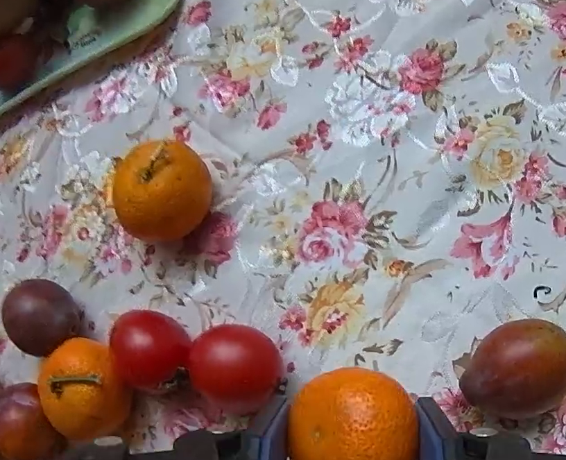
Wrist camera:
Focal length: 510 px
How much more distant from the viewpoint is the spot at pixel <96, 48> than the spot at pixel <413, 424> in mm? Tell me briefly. Something like 133mm.
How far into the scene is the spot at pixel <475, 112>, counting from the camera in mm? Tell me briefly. Somewhere near 203mm.
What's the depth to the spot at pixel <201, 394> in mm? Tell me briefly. Around 183mm.
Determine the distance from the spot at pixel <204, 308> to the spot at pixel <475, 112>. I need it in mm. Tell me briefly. They're about 139mm apart.
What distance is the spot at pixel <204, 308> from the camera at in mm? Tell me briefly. Looks like 210mm.
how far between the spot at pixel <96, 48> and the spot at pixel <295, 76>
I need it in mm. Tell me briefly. 109mm
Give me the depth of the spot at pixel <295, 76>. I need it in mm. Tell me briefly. Depth: 227mm.
